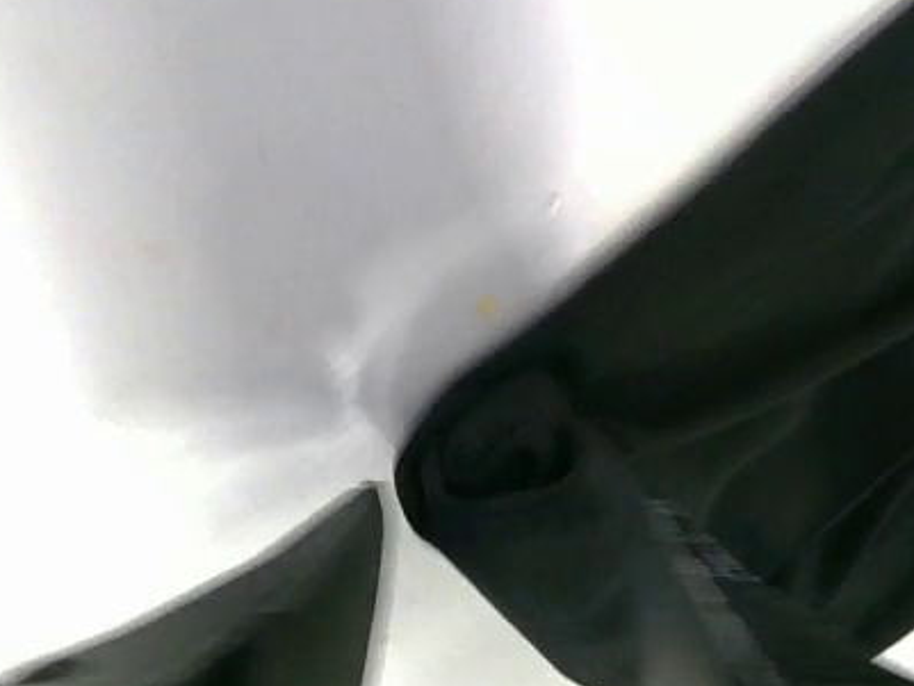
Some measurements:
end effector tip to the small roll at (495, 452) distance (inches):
1.1
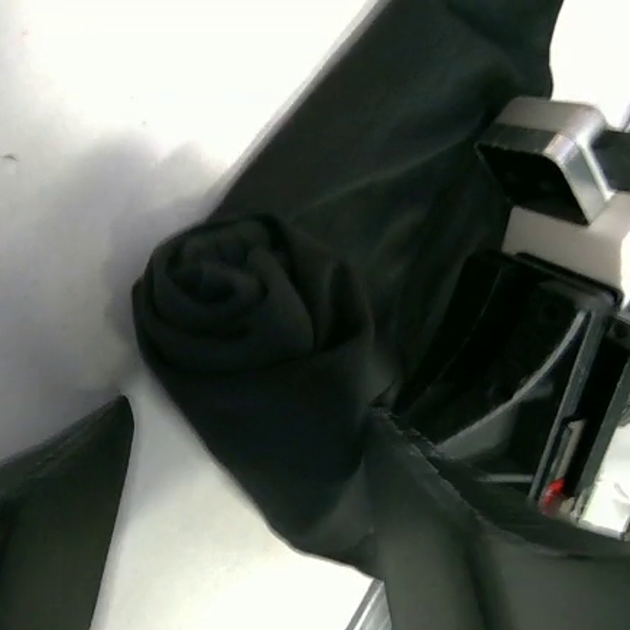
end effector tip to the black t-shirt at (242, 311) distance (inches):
1.2
